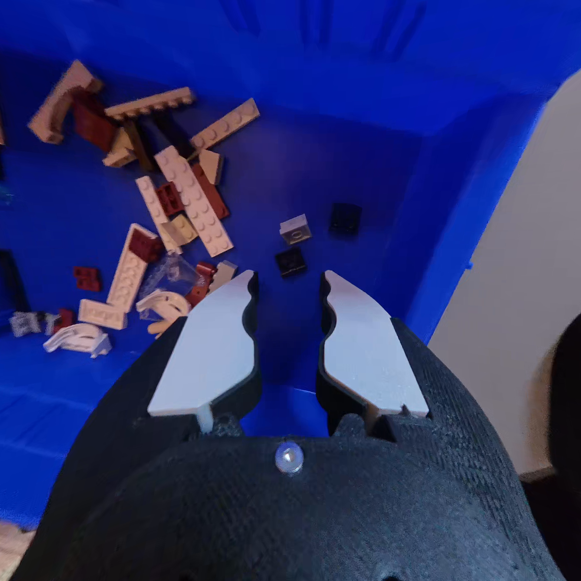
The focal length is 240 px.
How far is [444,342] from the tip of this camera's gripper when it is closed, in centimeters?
12.0

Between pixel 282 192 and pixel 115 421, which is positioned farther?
pixel 282 192

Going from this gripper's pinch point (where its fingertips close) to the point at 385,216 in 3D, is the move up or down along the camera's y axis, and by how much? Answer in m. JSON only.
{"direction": "up", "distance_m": 0.034}

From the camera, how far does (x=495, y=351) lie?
0.169m

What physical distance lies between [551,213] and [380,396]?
6.17 inches

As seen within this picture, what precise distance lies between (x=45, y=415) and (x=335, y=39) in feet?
0.753

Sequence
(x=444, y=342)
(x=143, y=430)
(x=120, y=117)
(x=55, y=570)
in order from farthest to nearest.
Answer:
(x=444, y=342) → (x=120, y=117) → (x=143, y=430) → (x=55, y=570)

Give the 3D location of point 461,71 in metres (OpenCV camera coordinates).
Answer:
(0.055, -0.070, 0.078)

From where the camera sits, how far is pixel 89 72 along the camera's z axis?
123 millimetres

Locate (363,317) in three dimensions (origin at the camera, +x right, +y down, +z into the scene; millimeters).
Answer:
(28, 10, 94)

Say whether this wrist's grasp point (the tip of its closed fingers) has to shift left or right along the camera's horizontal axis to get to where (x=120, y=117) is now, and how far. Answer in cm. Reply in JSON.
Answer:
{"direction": "left", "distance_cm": 9.1}

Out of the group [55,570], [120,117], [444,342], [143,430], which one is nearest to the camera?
[55,570]

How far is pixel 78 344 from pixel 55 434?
0.068 meters

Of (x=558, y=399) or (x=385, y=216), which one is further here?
(x=558, y=399)

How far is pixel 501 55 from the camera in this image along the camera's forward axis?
0.069 metres

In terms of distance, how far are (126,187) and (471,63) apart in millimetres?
174

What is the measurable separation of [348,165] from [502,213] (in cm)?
9.2

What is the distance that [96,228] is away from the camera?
0.162m

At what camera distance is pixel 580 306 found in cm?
15.3

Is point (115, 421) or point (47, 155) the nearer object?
point (115, 421)

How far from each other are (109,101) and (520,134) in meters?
0.193

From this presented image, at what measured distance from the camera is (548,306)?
0.154 meters

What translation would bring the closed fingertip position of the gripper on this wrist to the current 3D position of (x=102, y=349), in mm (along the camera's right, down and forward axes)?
(-140, 53, 38)

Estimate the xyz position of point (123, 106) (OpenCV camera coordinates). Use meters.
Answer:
(-0.088, -0.096, 0.128)

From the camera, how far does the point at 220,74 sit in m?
0.110

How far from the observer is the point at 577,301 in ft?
0.497

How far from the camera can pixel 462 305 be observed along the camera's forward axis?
0.160 meters
